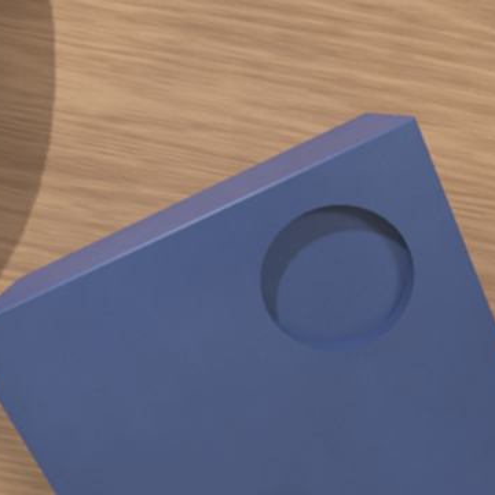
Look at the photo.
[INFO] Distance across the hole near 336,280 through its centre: 3.5 cm
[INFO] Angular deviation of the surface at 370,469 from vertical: 90 deg
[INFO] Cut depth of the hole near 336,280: 0.4 cm
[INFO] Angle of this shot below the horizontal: 76 deg
